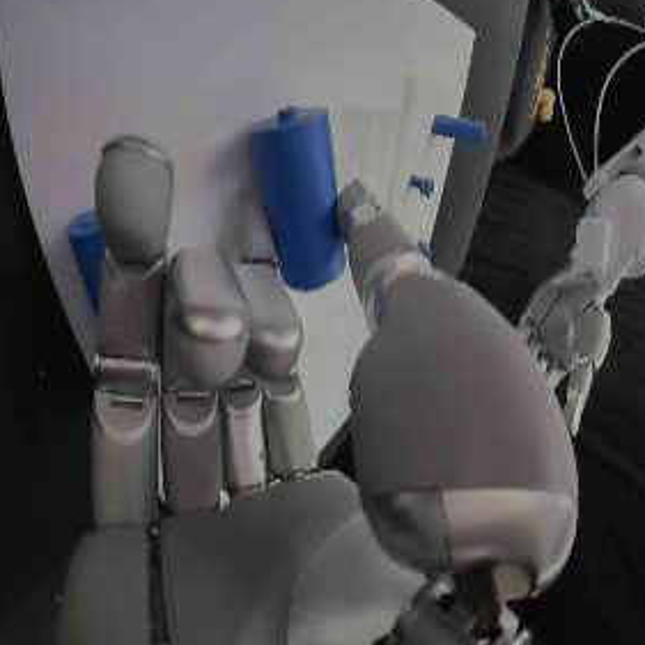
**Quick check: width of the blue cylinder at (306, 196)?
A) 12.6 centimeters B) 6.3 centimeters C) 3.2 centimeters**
C) 3.2 centimeters

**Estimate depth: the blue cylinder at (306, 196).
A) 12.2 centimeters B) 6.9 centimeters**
A) 12.2 centimeters

